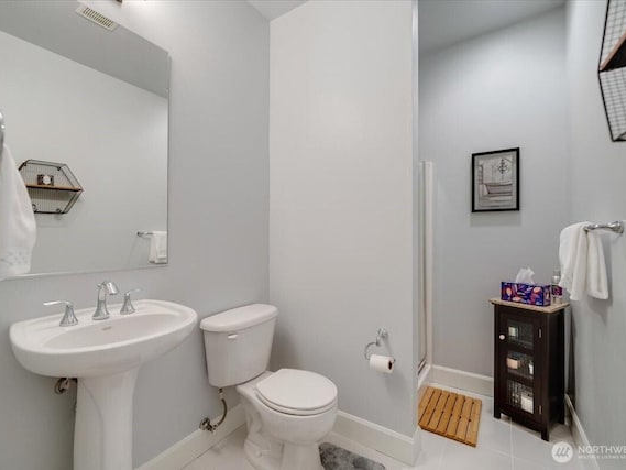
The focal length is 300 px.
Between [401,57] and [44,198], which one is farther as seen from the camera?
[401,57]

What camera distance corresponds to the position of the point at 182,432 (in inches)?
59.9

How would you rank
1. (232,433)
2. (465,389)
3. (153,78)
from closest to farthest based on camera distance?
1. (153,78)
2. (232,433)
3. (465,389)

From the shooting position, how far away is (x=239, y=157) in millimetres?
1854

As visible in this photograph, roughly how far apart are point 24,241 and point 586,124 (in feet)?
8.07

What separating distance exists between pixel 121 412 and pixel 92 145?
3.53 feet

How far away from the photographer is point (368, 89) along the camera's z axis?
171cm

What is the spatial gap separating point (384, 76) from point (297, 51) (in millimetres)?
681

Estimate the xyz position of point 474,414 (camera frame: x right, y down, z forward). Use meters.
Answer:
(1.06, 1.18, 1.98)

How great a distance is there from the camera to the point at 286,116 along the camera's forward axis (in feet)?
6.58

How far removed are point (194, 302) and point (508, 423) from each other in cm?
207

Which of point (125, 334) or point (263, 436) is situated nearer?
point (125, 334)

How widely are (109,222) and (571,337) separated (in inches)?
107

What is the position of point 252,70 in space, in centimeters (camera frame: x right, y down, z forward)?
(-41, -109, 196)

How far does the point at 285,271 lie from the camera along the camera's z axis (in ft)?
6.61

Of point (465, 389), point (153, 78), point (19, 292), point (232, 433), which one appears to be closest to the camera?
point (19, 292)

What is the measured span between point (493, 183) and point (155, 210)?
2.29 meters

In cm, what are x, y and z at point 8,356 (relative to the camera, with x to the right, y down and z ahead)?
(-106, 42, 100)

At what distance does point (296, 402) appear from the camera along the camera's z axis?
133 cm

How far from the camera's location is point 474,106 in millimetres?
2332

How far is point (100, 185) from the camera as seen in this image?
127 centimetres

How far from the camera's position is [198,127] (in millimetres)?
1616

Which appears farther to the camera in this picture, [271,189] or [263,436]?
[271,189]
